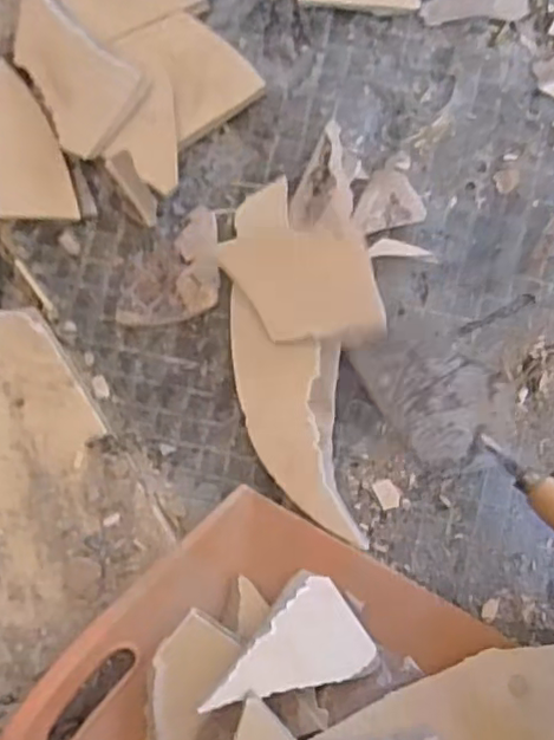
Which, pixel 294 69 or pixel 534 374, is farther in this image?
pixel 294 69

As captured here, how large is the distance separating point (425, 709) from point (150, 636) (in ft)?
0.736

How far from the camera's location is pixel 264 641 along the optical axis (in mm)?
508

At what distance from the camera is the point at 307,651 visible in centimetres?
51.2

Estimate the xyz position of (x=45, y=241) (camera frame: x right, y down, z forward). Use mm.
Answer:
(-194, -102, 672)

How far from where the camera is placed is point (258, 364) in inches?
23.69

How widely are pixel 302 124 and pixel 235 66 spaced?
71 millimetres

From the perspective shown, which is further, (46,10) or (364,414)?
(46,10)

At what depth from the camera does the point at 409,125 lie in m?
0.648

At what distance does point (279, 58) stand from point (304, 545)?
42.1 centimetres

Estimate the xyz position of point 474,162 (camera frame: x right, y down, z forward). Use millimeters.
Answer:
(172, -173, 631)

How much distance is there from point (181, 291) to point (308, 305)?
115 mm

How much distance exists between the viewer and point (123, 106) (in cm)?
65.1

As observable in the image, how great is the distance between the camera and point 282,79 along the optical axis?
673mm

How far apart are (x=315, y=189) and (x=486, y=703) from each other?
1.449ft

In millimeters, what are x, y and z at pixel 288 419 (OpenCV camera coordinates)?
(11, 43, 592)

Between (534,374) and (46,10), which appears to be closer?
(534,374)

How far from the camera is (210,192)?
0.659 metres

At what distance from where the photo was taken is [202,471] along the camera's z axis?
614mm

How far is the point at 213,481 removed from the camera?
2.001ft

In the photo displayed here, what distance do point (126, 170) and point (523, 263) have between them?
1.105 ft
